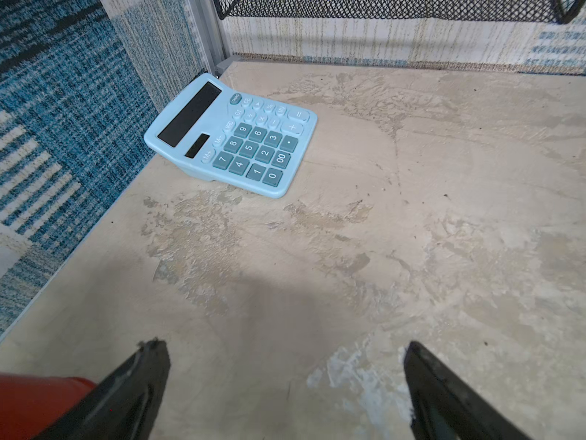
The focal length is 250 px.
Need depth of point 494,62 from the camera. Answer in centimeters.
around 31.4 centimeters

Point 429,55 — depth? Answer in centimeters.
around 33.0 centimeters

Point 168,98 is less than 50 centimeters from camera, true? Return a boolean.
true

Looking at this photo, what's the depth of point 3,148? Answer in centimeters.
around 20.8 centimeters

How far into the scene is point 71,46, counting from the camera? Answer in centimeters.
around 24.0 centimeters

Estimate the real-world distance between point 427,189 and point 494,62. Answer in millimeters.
around 228 millimeters

